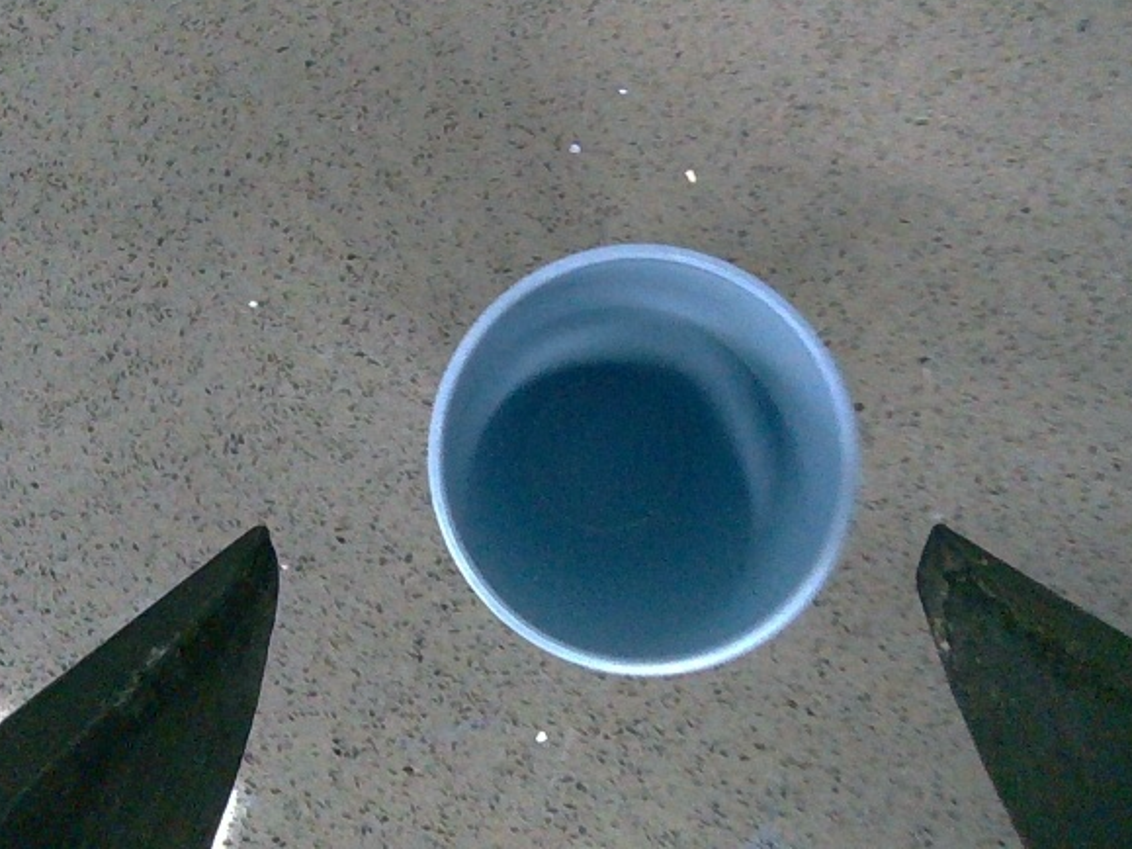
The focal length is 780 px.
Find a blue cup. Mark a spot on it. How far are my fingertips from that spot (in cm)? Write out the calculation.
Where the fingertips would meet: at (585, 555), depth ≈ 10.2 cm
Blue cup: at (642, 452), depth ≈ 24.4 cm
Ahead = object depth - fingertip depth = 24.4 - 10.2 = 14.2 cm
Right of the fingertips ≈ 3.0 cm
Down from the fingertips ≈ -0.2 cm
Total distance = √(ahead² + right² + down²) = √(14.2² + 3.0² + (-0.2)²) = 14.5 cm
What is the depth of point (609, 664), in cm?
13.7
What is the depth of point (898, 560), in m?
0.24
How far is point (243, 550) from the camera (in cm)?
9.3
